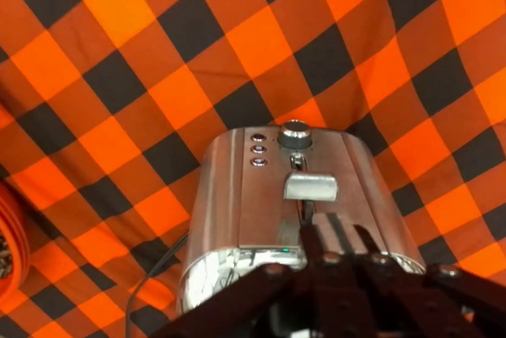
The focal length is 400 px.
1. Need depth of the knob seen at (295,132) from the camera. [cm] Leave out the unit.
30.4
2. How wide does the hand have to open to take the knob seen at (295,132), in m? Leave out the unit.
0.025
